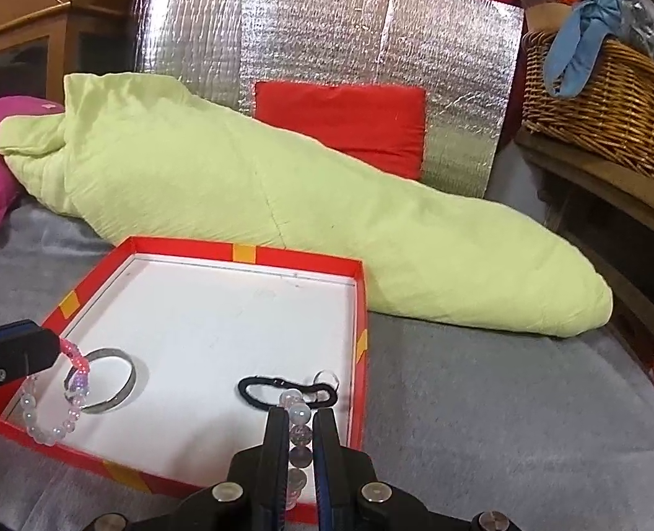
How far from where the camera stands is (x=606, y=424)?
0.29 meters

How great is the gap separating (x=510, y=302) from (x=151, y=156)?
0.42 metres

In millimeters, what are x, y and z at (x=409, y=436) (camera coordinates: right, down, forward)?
(63, 123, 255)

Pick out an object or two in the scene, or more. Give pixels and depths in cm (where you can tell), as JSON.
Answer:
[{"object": "silver bangle", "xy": [116, 378]}, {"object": "red tray", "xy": [361, 341], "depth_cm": 29.3}, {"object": "black hair tie", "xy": [282, 390]}, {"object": "pale pink bead bracelet", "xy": [298, 439]}]

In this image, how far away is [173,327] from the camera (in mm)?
309

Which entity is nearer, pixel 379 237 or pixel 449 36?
pixel 379 237

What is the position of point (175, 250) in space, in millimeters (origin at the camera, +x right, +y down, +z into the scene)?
(-167, -20, 400)

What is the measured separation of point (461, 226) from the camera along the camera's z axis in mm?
415

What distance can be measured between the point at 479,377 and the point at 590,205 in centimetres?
83.7

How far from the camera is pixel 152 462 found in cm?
19.6

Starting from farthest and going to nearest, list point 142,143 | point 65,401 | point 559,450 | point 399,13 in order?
1. point 399,13
2. point 142,143
3. point 559,450
4. point 65,401

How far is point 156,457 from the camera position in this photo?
200 millimetres

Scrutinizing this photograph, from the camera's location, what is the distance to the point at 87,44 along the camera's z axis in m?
0.71

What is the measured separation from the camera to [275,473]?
0.259ft

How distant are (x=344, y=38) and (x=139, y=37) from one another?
21.60 inches

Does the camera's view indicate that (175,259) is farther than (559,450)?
Yes

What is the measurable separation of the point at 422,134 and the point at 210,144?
61.8cm

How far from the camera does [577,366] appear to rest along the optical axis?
36.9cm
